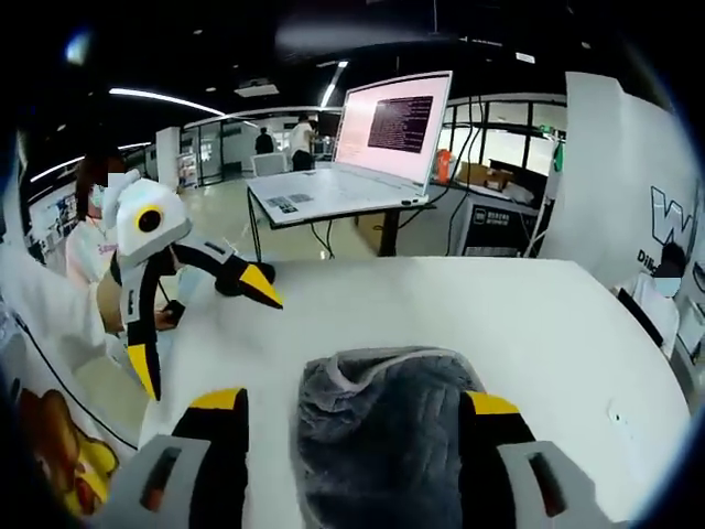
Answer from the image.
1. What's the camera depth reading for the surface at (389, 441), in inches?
5 inches
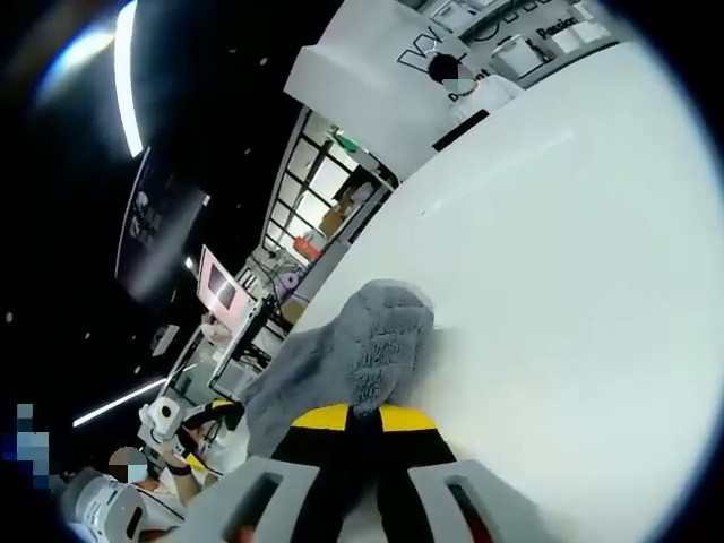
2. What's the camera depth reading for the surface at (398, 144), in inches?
86 inches
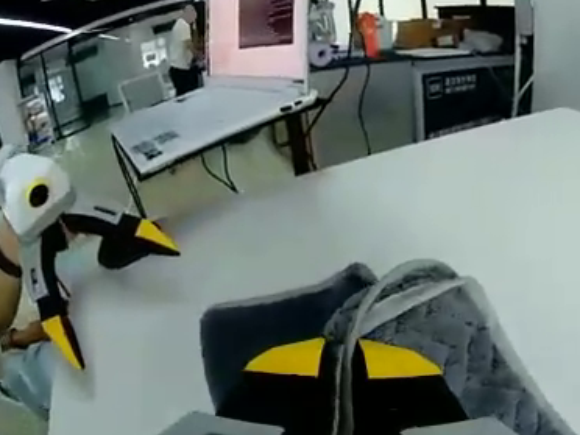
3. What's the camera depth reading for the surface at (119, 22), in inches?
181 inches
